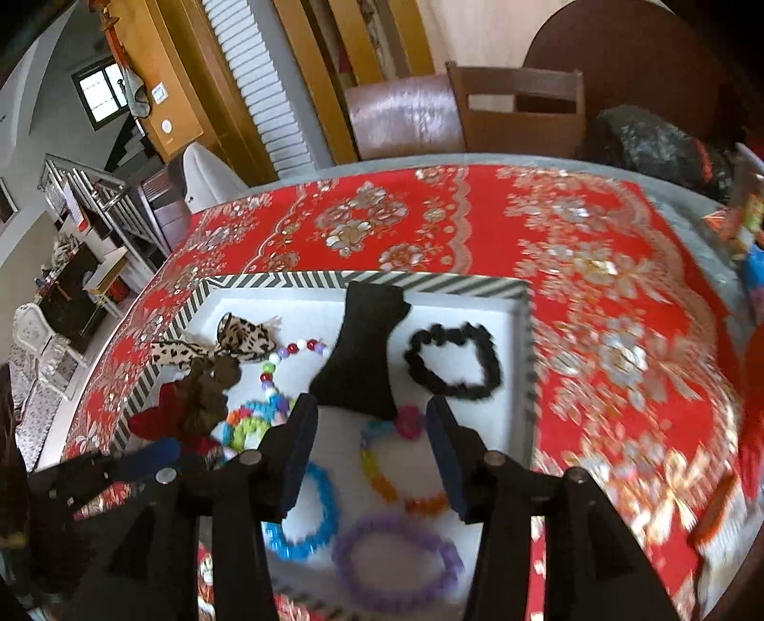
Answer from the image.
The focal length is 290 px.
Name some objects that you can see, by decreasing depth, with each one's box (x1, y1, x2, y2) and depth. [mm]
1. wooden chair: [137, 153, 191, 250], 855 mm
2. white plastic chair: [182, 142, 248, 214], 779 mm
3. wooden chair: [345, 75, 465, 160], 702 mm
4. white striped tray: [112, 271, 536, 621], 273 mm
5. rainbow beaded bracelet: [260, 339, 331, 396], 238 mm
6. leopard print bow: [151, 312, 277, 370], 235 mm
7. black beaded bracelet: [404, 323, 501, 401], 207 mm
8. rainbow beaded bracelet: [211, 401, 275, 453], 206 mm
9. rainbow beaded bracelet: [361, 406, 449, 516], 177 mm
10. blue beaded bracelet: [263, 462, 339, 561], 142 mm

